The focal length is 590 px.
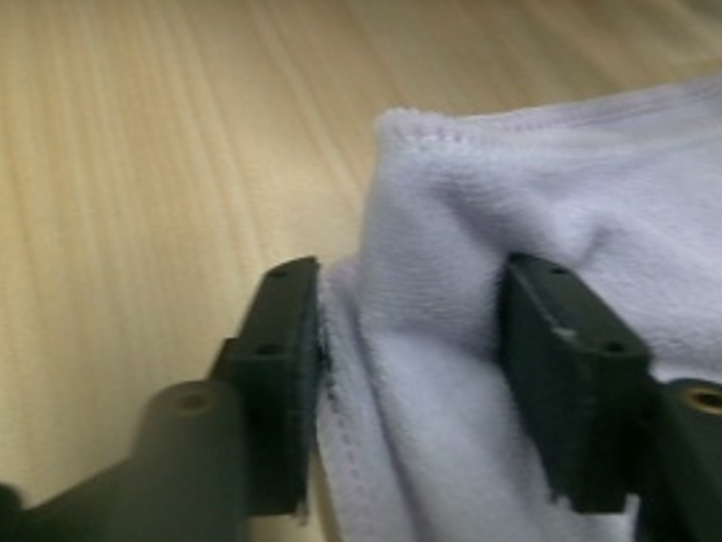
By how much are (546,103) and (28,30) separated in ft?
0.484

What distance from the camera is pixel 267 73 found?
0.159 metres

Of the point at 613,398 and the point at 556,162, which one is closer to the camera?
the point at 613,398

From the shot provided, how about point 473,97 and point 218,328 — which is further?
point 473,97

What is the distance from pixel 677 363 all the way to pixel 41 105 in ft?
0.515

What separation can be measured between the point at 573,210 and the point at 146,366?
9.2cm

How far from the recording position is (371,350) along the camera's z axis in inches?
3.76

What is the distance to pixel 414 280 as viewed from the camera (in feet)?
0.313

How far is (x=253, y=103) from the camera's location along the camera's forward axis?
0.153 meters

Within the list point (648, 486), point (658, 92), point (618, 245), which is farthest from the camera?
point (658, 92)

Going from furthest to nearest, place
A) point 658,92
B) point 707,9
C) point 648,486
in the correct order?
point 707,9
point 658,92
point 648,486

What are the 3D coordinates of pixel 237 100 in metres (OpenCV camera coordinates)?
(-0.032, -0.045, 0.153)

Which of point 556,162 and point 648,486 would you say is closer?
point 648,486

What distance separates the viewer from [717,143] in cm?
13.7

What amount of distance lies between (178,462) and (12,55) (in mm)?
150

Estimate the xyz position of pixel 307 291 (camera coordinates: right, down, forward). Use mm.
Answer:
(-8, 3, 89)

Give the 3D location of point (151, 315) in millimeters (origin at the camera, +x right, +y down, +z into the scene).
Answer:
(-43, 9, 120)

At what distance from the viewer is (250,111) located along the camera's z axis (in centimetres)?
15.1

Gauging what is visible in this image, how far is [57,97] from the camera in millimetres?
152

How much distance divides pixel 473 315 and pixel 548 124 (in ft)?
0.211

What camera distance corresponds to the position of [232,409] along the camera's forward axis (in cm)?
6.7

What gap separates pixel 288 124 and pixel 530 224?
74 mm

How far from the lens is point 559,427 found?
0.077m
